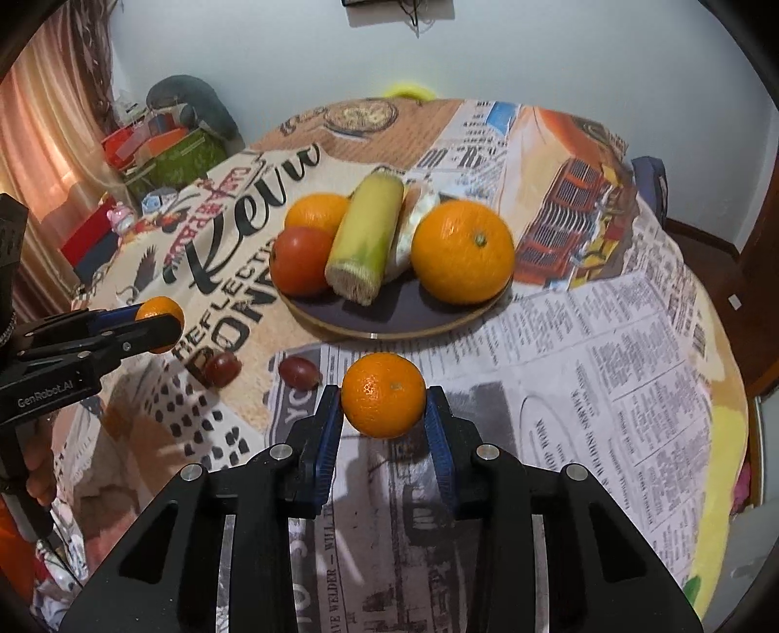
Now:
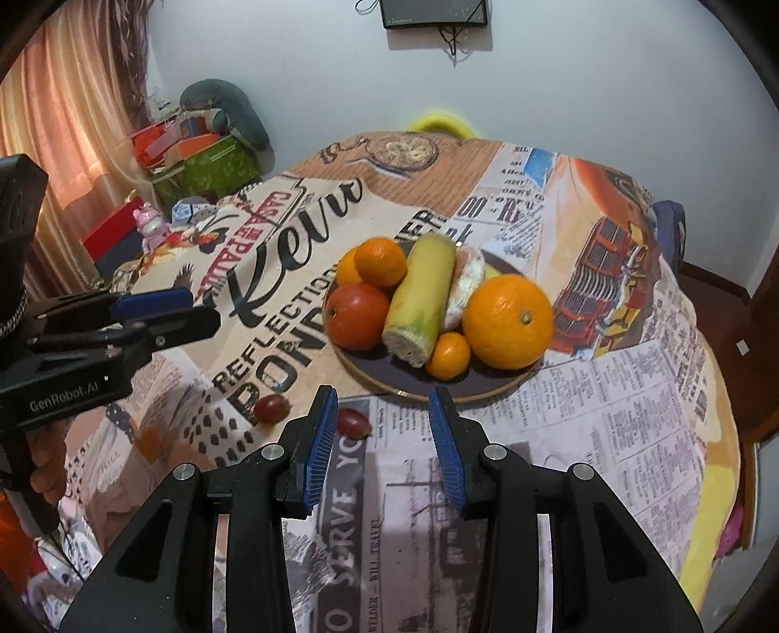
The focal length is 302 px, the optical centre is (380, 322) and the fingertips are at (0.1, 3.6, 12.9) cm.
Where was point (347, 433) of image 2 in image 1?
[295, 383]
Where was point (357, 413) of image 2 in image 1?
[306, 361]
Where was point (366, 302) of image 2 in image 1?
[306, 242]
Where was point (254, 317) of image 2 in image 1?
[211, 284]
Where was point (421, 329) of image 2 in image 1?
[364, 260]
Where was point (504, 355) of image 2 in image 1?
[462, 283]
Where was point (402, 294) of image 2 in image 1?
[343, 228]
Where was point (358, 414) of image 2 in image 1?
[306, 362]
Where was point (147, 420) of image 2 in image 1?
[113, 398]
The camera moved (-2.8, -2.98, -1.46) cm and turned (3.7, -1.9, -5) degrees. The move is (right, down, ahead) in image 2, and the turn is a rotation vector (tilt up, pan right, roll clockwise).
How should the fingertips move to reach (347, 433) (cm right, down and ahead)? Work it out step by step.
Same point in image 1: (295, 383)
Lens distortion: small
Corrected for the turn = (295, 383) rotated by (-3.7, 1.9, 5) degrees = (299, 396)
Shift in x = 299 - 347 = -48 px
Pixels from centre = 299 - 380 = -81 px
Depth = (focal length * move right - pixels from centre * move ahead) / shift = (302 * (-2.8) - (-81) * (-1.46)) / (-48) = (-845.6 - 118.26) / (-48) = -963.86 / (-48) = 20.1 cm
Right of the camera ~ -2.3 cm
Down from the camera ~ 7.8 cm
From the fingertips = (right, down, depth) - fingertips = (-2.3, 7.8, 20.1) - (0.1, 3.6, 12.9) = (-2.4, 4.2, 7.2) cm
Between the fingers? no
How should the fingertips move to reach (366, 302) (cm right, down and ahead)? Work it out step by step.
Same point in image 1: (306, 242)
Lens distortion: too large to triangulate
Estimated depth ~ 20.3 cm
Right of the camera = (x - centre x) * depth / focal length = (366 - 380) * 20.3 / 302 = -0.9 cm
Down from the camera = (y - centre y) * depth / focal length = (302 - 322) * 20.3 / 302 = -1.3 cm
From the fingertips = (right, down, depth) - fingertips = (-0.9, -1.3, 20.3) - (0.1, 3.6, 12.9) = (-1.0, -4.9, 7.4) cm
Between the fingers? no
